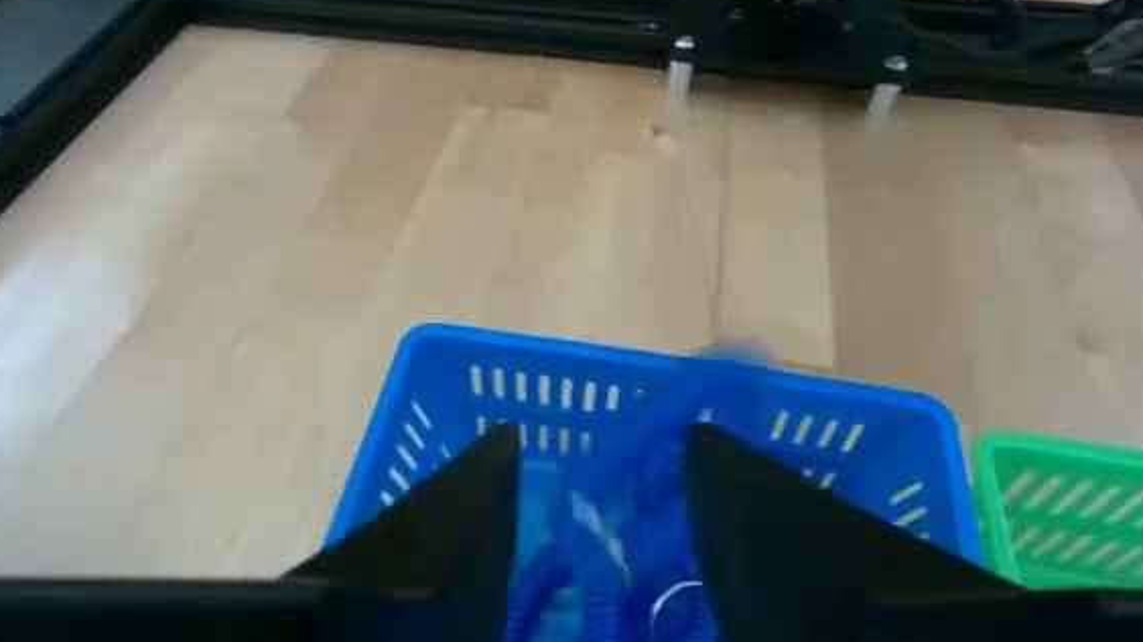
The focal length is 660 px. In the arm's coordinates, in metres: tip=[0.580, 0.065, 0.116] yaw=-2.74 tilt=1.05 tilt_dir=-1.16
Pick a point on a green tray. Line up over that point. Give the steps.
Green tray: at (1083, 504)
Spot straight below the gripper: (589, 632)
Offset right in the picture ~ 0.134 m
Offset up in the picture ~ 0.024 m
Picture right, in the arm's axes = (cos(yaw), sin(yaw)) = (cos(-2.74), sin(-2.74)) = (-0.920, -0.391)
Picture up, in the arm's axes = (-sin(yaw), cos(yaw)) = (0.391, -0.920)
Move = offset right * picture right + offset up * picture up = 0.134 * (-0.920, -0.391) + 0.024 * (0.391, -0.920) = (-0.114, -0.074) m
Target = tip + move = (0.580, 0.065) + (-0.114, -0.074) = (0.466, -0.009) m
Length of the move = sqrt((-0.114)**2 + (-0.074)**2) = 0.136 m
Lined up already (within 0.02 m)? 0.136 >= 0.02, so no
